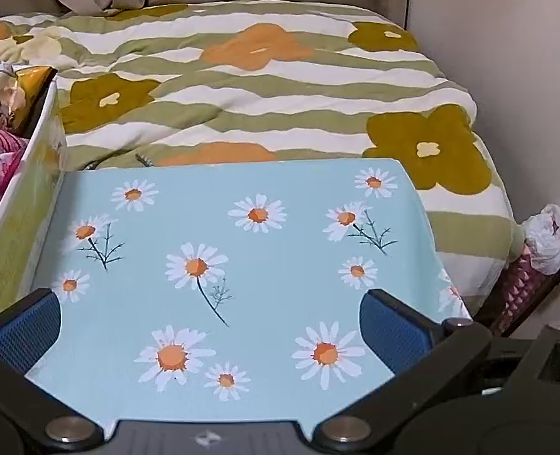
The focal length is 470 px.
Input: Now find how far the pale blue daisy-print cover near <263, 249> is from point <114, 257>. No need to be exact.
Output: 150 mm.
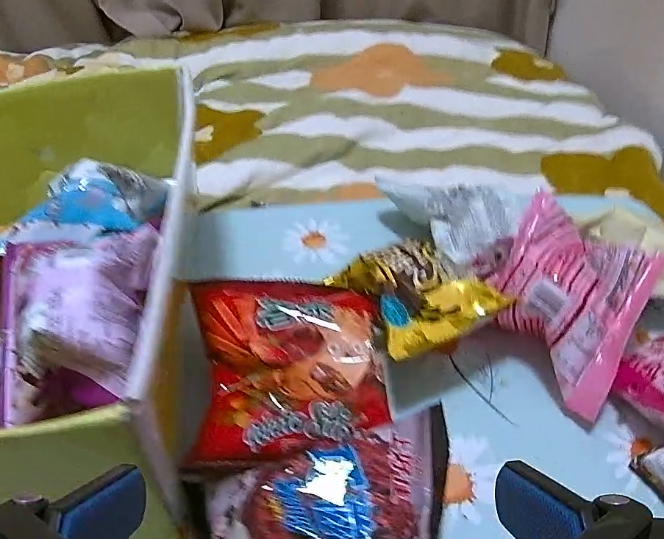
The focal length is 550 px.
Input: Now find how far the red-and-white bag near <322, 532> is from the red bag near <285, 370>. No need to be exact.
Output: 98 mm.
